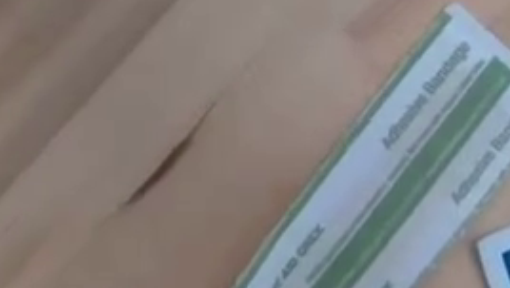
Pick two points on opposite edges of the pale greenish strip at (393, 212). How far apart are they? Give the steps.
Physical size ≈ 3.4 cm
Edge pixels: (326, 158), (440, 251)
Apparent size = √((440 − 326)² + (251 − 158)²) = 147 px
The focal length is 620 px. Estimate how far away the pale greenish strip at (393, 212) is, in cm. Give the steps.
Distance = focal length × physical size / apparent size = 620 × 3.4 / 147 = 14.3 cm
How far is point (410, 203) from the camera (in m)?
0.139
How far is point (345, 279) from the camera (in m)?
0.141
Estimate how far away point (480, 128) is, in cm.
13.8
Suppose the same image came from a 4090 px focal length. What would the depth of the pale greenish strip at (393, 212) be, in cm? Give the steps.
Distance = focal length × physical size / apparent size = 4090 × 3.4 / 147 = 94.6 cm
